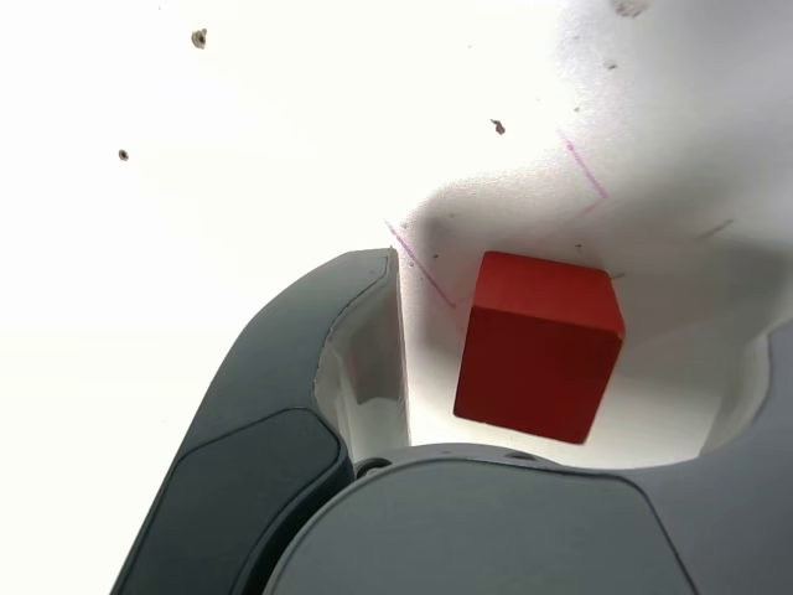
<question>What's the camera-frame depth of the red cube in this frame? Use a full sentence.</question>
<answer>The distance between the camera and the red cube comes out to 131 mm.</answer>
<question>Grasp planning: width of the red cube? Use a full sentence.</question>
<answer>Measured across, the red cube comes to 39 mm.</answer>
